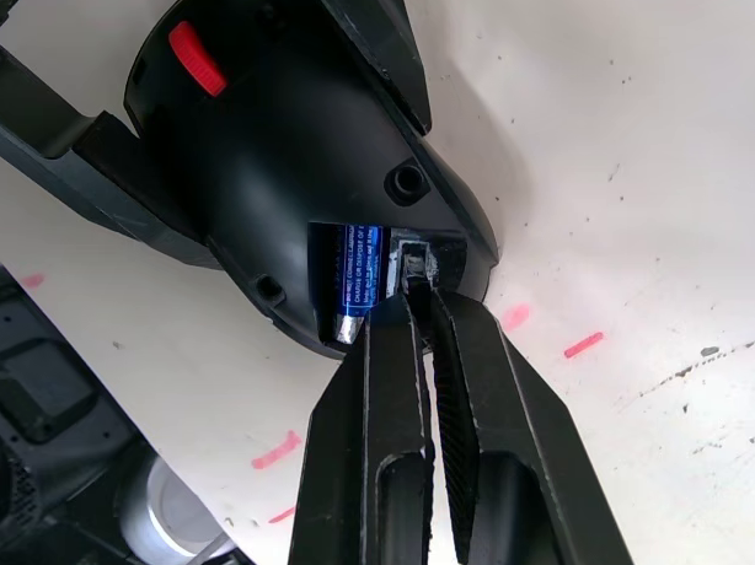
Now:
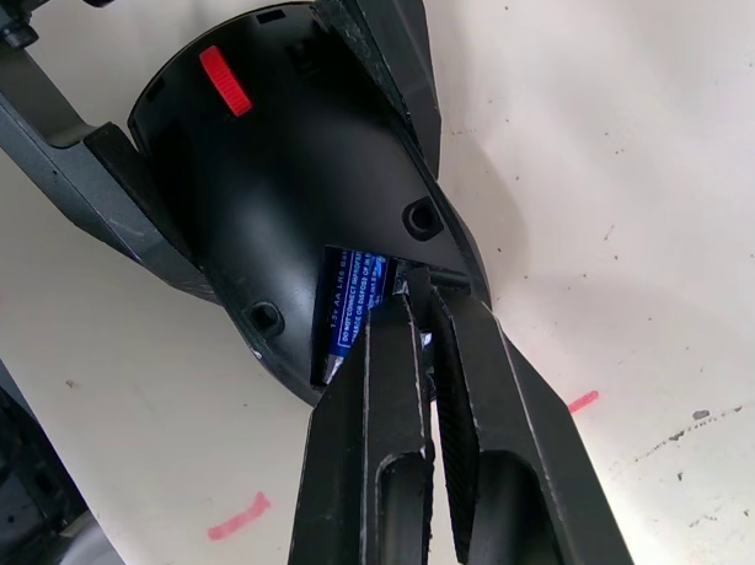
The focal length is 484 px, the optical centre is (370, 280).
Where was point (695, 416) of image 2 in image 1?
[703, 353]
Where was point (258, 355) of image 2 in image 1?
[270, 320]
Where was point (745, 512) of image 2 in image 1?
[751, 440]
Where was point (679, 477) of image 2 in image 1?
[684, 409]
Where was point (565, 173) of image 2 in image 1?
[565, 111]
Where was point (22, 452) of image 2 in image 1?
hidden
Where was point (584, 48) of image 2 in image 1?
out of view
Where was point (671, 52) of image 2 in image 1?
out of view
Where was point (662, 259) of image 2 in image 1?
[673, 197]
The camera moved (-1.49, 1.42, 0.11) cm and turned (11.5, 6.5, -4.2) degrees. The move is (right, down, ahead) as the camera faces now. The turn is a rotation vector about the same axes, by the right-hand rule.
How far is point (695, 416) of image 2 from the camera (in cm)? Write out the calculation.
In image 1: (703, 353)
Lens distortion: small
Corrected for the turn = (703, 353) rotated by (-11.5, -6.5, 4.2) degrees = (634, 471)
Parallax in x = 634 - 695 = -61 px
Pixels from centre = 634 - 370 = 264 px
Depth = (focal length × move right - pixels from centre × move ahead) / parallax = (484 × (-1.49) - 264 × 0.11) / (-61) = (-721.16 - 29.04) / (-61) = -750.2 / (-61) = 12.3 cm
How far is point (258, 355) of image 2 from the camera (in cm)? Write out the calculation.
In image 1: (270, 320)
Lens distortion: small
Corrected for the turn = (270, 320) rotated by (-11.5, -6.5, 4.2) degrees = (199, 414)
Parallax in x = 199 - 258 = -59 px
Pixels from centre = 199 - 370 = -171 px
Depth = (focal length × move right - pixels from centre × move ahead) / parallax = (484 × (-1.49) - (-171) × 0.11) / (-59) = (-721.16 - (-18.81)) / (-59) = -702.35 / (-59) = 11.9 cm
